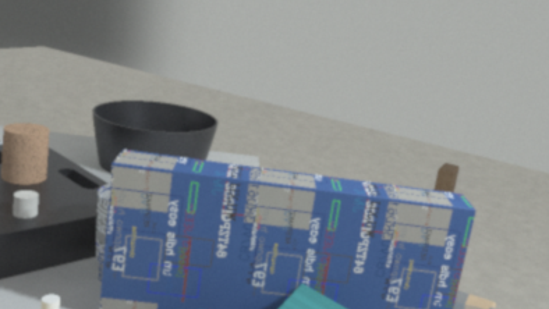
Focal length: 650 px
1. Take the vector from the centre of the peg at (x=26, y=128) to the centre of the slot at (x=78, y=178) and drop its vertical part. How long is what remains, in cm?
about 4.6 centimeters
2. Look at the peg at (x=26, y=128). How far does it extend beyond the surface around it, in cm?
about 4.5 centimeters
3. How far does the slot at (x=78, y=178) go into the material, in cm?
about 1.1 centimeters
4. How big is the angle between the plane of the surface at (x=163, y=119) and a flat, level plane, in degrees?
about 80 degrees
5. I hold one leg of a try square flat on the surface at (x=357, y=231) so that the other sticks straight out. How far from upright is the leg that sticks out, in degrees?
about 90 degrees
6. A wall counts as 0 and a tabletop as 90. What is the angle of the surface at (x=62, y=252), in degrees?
about 0 degrees
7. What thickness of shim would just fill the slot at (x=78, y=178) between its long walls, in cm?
about 1.7 centimeters
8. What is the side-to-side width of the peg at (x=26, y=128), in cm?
about 3.7 centimeters
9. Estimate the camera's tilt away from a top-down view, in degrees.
about 74 degrees
